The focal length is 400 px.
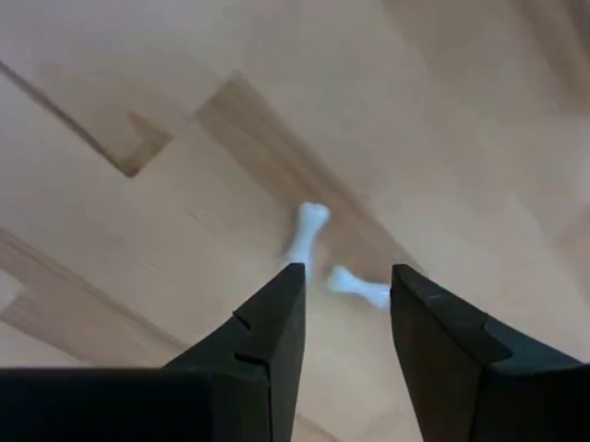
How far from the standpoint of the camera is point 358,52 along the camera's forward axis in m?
0.12

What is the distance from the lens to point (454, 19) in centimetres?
12.0

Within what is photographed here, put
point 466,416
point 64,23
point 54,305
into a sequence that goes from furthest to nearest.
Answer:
point 54,305 > point 64,23 > point 466,416

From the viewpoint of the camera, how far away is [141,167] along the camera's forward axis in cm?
11.6

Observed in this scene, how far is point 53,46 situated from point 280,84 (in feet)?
0.19

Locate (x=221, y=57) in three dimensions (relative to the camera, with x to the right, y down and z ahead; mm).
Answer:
(-20, -46, 112)

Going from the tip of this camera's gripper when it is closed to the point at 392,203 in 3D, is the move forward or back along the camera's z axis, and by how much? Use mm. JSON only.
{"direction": "forward", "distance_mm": 26}

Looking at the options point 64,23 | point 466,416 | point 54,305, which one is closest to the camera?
point 466,416

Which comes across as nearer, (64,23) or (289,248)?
(64,23)

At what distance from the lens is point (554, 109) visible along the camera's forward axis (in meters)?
0.14

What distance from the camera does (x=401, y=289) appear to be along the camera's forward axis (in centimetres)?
9.3

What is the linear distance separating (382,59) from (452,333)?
0.09m

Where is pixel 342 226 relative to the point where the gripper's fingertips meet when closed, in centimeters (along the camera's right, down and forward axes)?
(-0.1, -1.6, 2.5)

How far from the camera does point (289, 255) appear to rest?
0.433 ft

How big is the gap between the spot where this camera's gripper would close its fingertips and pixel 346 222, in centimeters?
3.0

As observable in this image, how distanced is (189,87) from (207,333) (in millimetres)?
78

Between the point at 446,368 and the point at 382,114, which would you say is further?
the point at 382,114

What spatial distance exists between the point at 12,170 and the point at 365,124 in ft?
0.33

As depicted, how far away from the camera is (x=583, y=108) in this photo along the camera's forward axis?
0.14m

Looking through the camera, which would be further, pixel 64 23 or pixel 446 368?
pixel 64 23

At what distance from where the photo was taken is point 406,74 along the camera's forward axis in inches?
4.83

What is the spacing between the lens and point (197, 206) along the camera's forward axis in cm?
12.3

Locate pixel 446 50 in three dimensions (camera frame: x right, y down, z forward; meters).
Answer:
(0.048, -0.054, 0.123)

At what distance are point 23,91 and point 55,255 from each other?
4.6 cm

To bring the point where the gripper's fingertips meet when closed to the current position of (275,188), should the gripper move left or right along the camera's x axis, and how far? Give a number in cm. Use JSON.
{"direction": "left", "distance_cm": 2.2}

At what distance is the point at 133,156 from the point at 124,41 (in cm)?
3.0

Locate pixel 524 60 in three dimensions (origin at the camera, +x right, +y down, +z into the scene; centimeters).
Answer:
(7.7, -5.4, 12.9)
